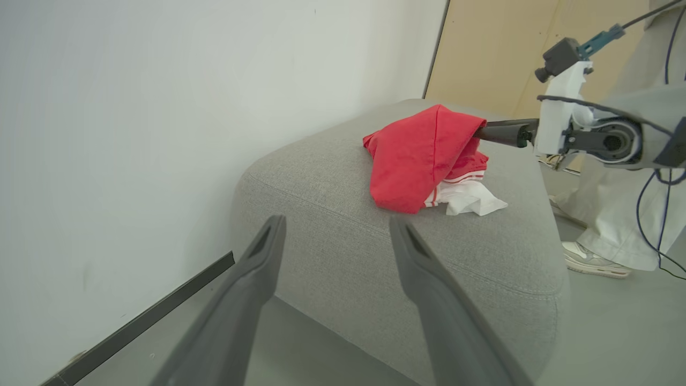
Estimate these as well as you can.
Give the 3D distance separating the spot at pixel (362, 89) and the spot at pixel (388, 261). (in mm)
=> 729
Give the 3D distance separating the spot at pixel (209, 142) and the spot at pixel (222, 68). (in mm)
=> 132
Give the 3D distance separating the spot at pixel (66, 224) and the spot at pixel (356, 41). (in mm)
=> 765
